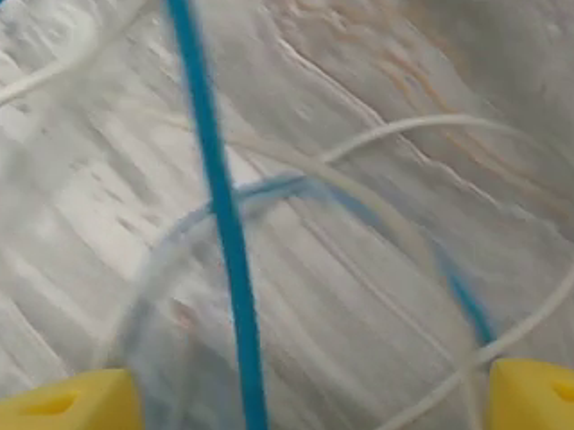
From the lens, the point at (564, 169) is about 11.6 centimeters away.
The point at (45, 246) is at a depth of 11.3 centimeters.
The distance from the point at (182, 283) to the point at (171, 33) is 4.5 centimeters.
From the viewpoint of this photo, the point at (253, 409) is 10.6 centimeters away.
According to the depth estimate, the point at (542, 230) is 11.4 centimeters from the camera.
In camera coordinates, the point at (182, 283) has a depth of 11.1 centimeters.
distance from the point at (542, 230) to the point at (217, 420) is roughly 5.9 centimeters
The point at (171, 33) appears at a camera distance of 12.3 centimeters.
